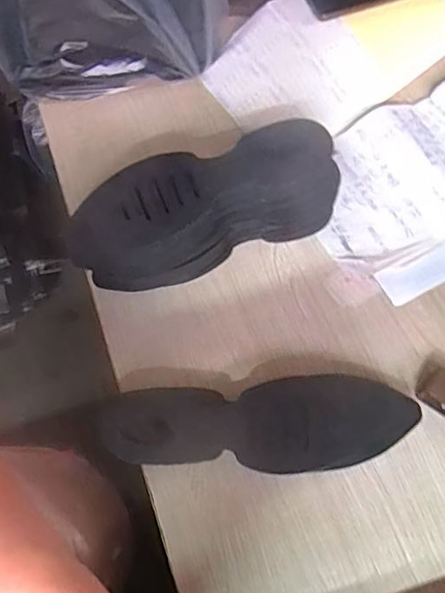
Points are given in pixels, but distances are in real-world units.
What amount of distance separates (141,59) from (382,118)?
0.34m

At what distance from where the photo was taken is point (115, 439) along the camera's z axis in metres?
0.53

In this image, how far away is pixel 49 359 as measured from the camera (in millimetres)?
1342

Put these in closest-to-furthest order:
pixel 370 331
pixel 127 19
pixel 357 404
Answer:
pixel 357 404 → pixel 370 331 → pixel 127 19

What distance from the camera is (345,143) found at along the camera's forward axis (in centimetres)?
70.7

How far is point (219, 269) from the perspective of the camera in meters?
0.65

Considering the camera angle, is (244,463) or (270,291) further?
(270,291)

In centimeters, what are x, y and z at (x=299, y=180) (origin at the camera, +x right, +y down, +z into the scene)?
(8.3, -12.4, 56.2)

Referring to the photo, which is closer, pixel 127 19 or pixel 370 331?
pixel 370 331

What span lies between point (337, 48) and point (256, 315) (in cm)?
40.4

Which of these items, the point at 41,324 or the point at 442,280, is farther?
the point at 41,324

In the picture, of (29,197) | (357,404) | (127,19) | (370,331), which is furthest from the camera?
(29,197)

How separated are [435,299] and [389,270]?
0.06 metres

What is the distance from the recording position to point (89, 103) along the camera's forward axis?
2.514ft

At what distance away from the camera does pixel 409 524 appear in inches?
20.86

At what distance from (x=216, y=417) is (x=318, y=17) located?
0.58 m

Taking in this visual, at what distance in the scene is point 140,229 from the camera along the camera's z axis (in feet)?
1.71

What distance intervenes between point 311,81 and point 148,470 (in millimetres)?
550

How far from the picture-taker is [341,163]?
0.70 meters

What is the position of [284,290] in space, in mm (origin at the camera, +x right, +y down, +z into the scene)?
(76, -7, 636)

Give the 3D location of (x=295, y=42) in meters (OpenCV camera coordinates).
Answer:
(0.103, -0.360, 0.744)

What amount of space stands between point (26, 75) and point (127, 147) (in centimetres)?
16.9

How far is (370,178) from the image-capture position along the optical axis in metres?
0.69
